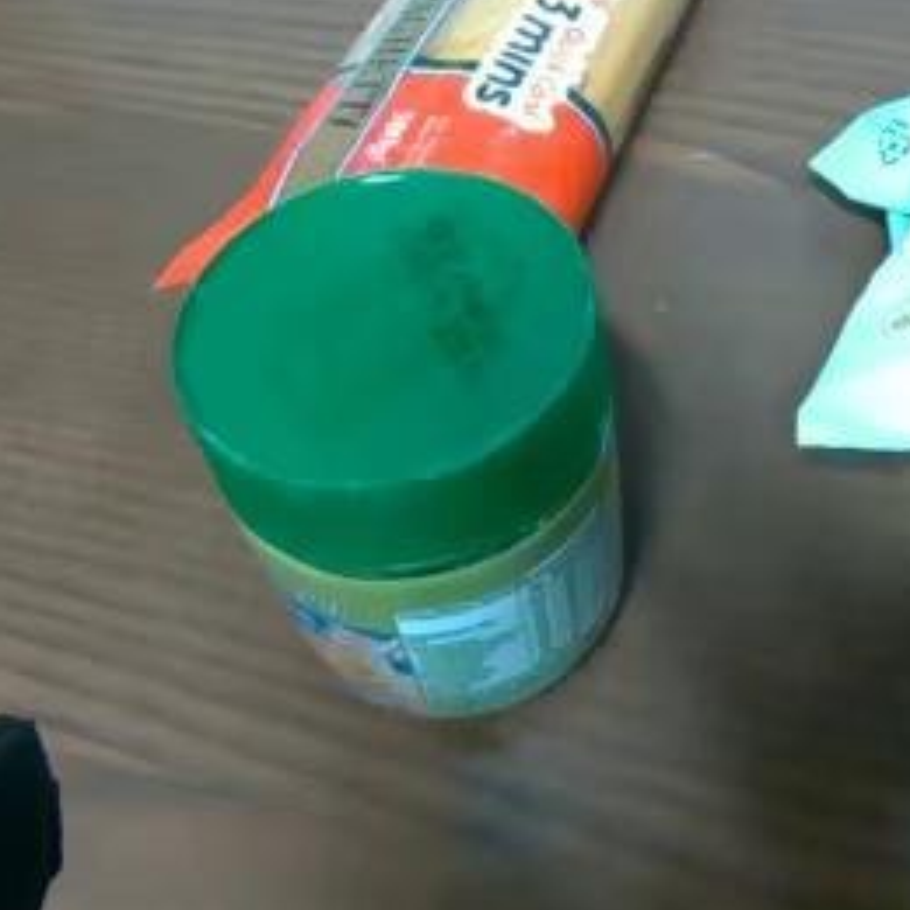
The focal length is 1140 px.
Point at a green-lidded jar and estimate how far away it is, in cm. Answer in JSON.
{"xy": [390, 334], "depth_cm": 17.1}
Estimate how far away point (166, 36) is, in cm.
36.8
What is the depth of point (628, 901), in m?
0.196
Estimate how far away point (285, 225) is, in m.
0.185
